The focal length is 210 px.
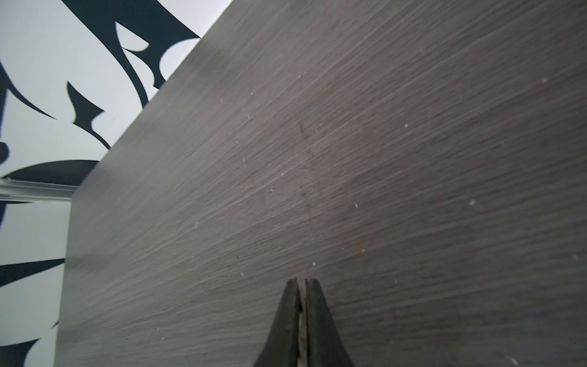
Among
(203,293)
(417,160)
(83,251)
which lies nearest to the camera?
(417,160)

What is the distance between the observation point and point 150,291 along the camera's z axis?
23.3 cm

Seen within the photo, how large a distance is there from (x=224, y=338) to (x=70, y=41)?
0.384 m

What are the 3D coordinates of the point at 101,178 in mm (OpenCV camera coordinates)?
(-383, 6, 394)

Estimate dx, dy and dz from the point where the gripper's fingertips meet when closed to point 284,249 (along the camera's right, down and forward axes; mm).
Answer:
(-10, -2, 51)

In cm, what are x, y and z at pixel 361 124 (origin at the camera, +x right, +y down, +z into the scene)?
(3.8, -3.0, 12.9)

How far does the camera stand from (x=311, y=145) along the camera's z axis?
0.479 ft

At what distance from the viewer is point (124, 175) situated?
333 millimetres

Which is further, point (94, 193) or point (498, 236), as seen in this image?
point (94, 193)

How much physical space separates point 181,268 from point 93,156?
431 millimetres

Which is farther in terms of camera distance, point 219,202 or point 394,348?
point 219,202

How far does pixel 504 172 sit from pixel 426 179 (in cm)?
3.0

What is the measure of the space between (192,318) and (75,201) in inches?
20.12

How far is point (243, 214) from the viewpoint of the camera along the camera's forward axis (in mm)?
172

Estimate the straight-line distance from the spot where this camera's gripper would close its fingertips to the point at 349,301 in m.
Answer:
0.039

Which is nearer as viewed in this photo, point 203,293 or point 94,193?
point 203,293

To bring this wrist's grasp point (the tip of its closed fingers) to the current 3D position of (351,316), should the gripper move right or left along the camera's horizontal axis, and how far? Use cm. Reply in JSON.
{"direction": "right", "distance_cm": 2.9}

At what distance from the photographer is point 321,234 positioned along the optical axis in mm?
132

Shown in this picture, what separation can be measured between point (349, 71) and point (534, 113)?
0.094 meters

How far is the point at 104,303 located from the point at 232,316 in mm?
277

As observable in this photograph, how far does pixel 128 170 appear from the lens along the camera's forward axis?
0.326 meters

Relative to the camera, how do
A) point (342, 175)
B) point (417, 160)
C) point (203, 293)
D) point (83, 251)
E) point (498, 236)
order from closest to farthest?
point (498, 236)
point (417, 160)
point (342, 175)
point (203, 293)
point (83, 251)

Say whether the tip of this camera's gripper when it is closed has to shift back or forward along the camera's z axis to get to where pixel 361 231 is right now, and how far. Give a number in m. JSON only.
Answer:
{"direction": "forward", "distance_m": 0.024}

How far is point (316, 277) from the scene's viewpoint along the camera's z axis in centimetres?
12.9

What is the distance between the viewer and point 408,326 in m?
0.099

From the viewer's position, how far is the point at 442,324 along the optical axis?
0.305ft

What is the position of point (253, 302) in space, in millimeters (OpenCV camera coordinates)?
(-35, 88, 152)
